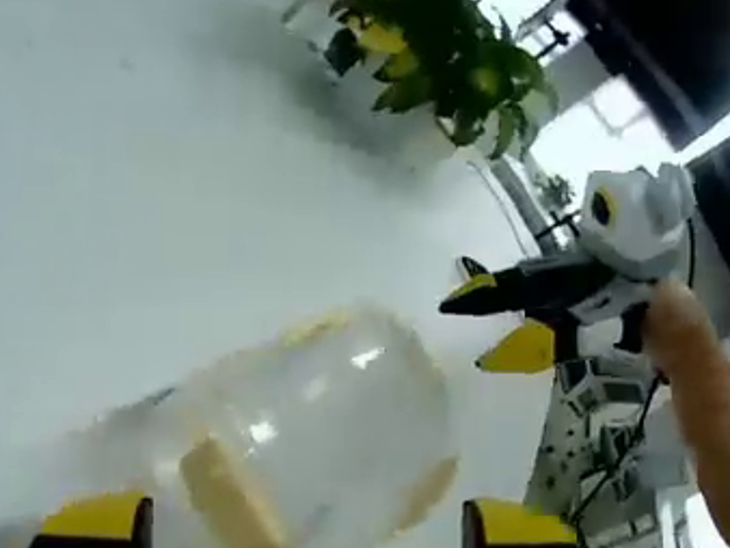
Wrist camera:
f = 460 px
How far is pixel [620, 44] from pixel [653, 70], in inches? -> I get 20.0 inches.
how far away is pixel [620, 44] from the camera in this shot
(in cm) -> Depth: 413.4 centimetres.
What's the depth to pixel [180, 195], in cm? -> 30.3 centimetres or so.
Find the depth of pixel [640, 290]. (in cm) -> Approximately 26.7 centimetres.
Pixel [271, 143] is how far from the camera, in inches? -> Pixel [271, 143] sits about 17.8 inches away.
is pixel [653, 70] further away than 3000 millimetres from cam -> Yep.
